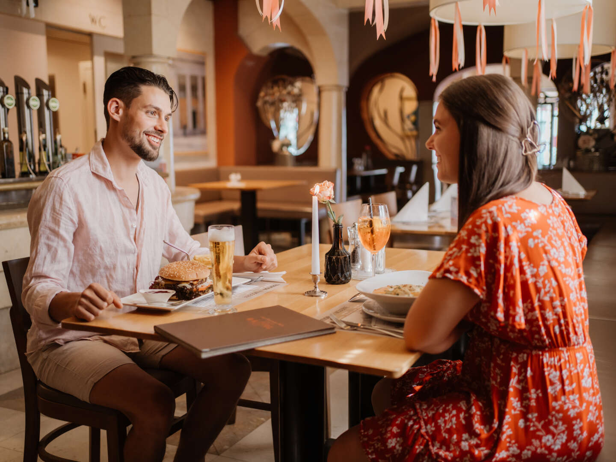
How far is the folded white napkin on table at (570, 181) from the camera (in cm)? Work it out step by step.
Edge pixels: (562, 168), (585, 194)
Actual size ≈ 31.2 cm
Size in pixels = √((585 − 562)² + (194 − 168)²) = 35 px
Focal length ≈ 590 px
Depth = focal length × actual size / size in pixels = 590 × 31.2 / 35 = 525.9 cm
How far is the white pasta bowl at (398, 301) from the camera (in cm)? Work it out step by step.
Edge pixels: (356, 285), (424, 285)
Actual size ≈ 18.1 cm
Size in pixels = 424 − 356 = 68 px
Depth = focal length × actual size / size in pixels = 590 × 18.1 / 68 = 157.0 cm
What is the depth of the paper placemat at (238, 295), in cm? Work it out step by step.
Edge pixels: (187, 307), (285, 283)
Actual size ≈ 27.9 cm
Size in pixels = √((285 − 187)² + (307 − 283)²) = 101 px
Depth = focal length × actual size / size in pixels = 590 × 27.9 / 101 = 163.0 cm
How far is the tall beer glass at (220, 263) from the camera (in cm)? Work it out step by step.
Edge pixels: (221, 224), (221, 313)
Actual size ≈ 21.6 cm
Size in pixels = 313 − 224 = 89 px
Depth = focal length × actual size / size in pixels = 590 × 21.6 / 89 = 143.2 cm
